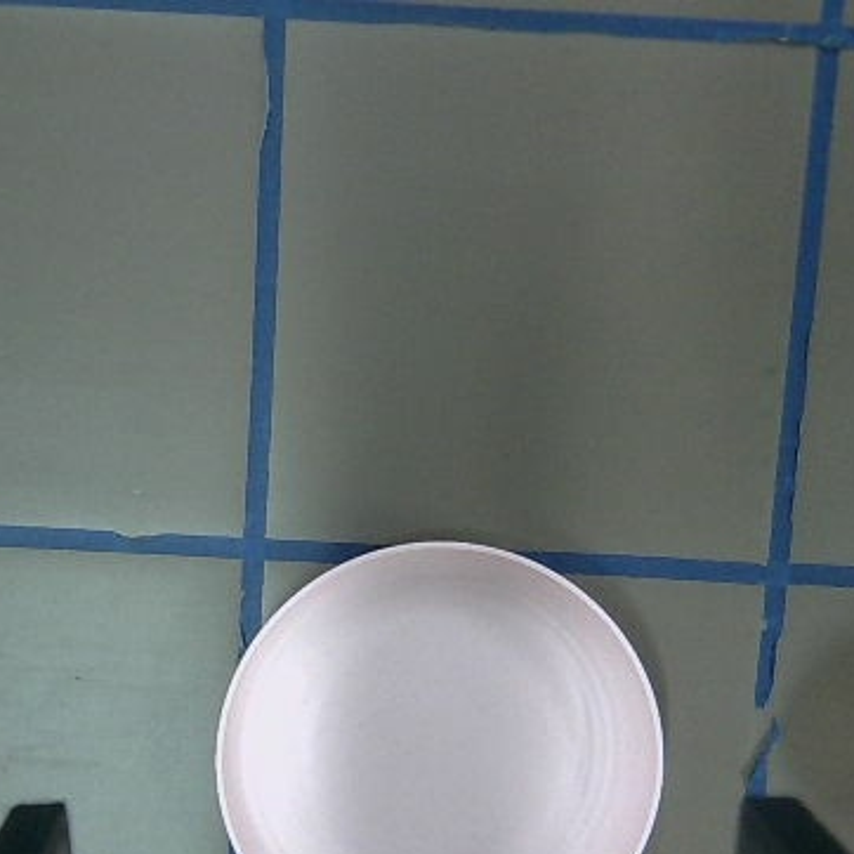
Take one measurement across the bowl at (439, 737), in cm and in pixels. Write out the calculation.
Actual size ≈ 19.6 cm
Edge pixels: (218, 760), (661, 760)
Size in pixels = 661 - 218 = 443 px
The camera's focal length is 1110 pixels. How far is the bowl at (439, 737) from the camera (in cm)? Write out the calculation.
Distance from the camera = focal length × actual size / size in pixels = 1110 × 19.6 / 443 = 49.1 cm
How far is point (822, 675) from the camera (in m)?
0.511
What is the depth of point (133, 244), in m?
0.490
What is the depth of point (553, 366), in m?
0.495
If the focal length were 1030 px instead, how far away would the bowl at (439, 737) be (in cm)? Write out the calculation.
Distance from the camera = focal length × actual size / size in pixels = 1030 × 19.6 / 443 = 45.6 cm
